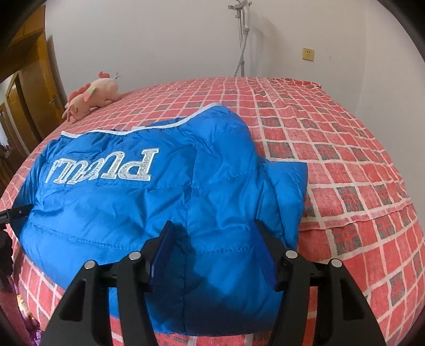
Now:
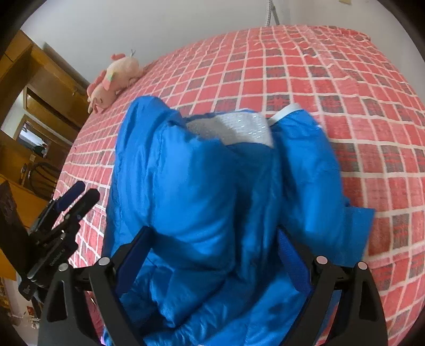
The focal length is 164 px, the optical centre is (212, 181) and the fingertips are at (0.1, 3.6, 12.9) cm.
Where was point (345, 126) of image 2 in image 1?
[281, 133]
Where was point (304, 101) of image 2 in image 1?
[247, 120]
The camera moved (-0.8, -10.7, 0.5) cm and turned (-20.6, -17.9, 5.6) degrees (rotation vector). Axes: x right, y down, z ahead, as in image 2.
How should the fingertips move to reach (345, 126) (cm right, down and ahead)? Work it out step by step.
Match in image 1: (281, 133)
Lens distortion: too large to triangulate
Depth by eye: about 17.0 cm
Right of the camera: about 19.3 cm
Down from the camera: about -8.0 cm
Offset = (right, down, depth) - fingertips = (19.3, -8.0, 17.0) - (0.1, 3.6, 12.9) = (19.2, -11.6, 4.1) cm
Between the fingers? no
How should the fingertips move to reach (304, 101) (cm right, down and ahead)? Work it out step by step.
Match in image 1: (247, 120)
Lens distortion: too large to triangulate
Depth by eye: about 21.3 cm
Right of the camera: about 14.9 cm
Down from the camera: about -12.9 cm
Offset = (right, down, depth) - fingertips = (14.9, -12.9, 21.3) - (0.1, 3.6, 12.9) = (14.8, -16.5, 8.4) cm
Between the fingers? no
